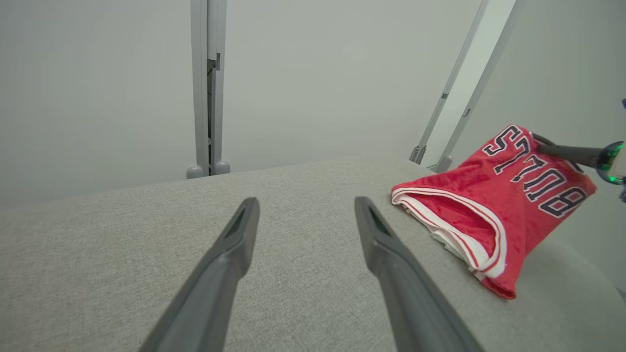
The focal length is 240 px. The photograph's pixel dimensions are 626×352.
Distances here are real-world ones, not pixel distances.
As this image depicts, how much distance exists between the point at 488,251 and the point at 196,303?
0.310 metres

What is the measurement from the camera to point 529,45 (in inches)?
31.29

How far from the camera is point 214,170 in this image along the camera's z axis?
64.5 cm

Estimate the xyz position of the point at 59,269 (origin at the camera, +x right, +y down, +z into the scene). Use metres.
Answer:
(-0.197, 0.065, 0.175)

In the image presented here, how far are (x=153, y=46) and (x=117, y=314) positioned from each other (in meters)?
0.470

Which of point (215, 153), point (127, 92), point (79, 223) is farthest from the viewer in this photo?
point (215, 153)

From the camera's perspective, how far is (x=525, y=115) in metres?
0.837

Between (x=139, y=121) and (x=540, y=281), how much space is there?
2.318 feet

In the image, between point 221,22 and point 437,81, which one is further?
point 437,81

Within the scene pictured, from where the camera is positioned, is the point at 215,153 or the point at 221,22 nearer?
the point at 221,22

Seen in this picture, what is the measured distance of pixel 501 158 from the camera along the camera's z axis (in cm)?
32.2

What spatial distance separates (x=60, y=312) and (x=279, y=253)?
0.524ft

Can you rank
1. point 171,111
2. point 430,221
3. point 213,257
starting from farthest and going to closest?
point 171,111, point 430,221, point 213,257

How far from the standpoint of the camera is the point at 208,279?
0.064 metres

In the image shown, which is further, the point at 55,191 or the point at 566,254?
the point at 55,191

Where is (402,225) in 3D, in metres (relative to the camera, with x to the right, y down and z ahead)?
(0.116, 0.051, 0.312)

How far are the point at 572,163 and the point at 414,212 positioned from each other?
20.1 cm

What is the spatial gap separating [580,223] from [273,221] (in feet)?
3.622

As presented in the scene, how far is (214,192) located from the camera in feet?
1.008

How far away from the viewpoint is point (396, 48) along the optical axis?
787 mm

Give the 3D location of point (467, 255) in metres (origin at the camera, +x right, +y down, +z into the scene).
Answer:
(0.174, 0.078, 0.266)

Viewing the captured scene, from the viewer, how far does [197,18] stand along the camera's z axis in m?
0.451

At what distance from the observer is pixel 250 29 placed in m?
0.519
